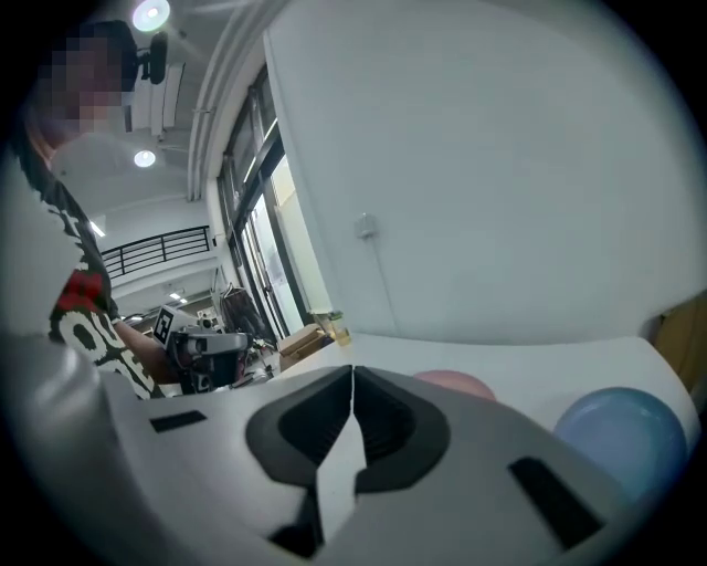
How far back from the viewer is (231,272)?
3.390 m

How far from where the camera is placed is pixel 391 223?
0.623m

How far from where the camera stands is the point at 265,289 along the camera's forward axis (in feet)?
7.653

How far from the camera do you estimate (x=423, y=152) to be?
0.466 m

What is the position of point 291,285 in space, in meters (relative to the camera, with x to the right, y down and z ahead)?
(-0.719, 0.046, 1.809)

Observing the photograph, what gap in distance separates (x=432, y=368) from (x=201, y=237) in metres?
5.854

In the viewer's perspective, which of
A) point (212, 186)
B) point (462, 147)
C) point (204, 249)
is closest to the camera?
point (462, 147)

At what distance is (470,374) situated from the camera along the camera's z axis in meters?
0.345

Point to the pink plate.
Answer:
(453,384)

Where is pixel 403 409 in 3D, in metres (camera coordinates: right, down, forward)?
(0.023, 0.060, 0.065)

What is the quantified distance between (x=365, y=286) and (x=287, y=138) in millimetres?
1051

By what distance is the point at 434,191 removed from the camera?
1.612 feet

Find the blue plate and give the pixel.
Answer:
(621, 437)

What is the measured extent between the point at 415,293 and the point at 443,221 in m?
0.288

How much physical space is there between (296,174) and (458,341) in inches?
46.56

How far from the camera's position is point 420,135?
450mm

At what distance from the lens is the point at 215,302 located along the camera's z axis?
350.8 centimetres

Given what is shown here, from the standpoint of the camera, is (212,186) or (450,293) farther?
(212,186)

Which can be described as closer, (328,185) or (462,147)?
(462,147)
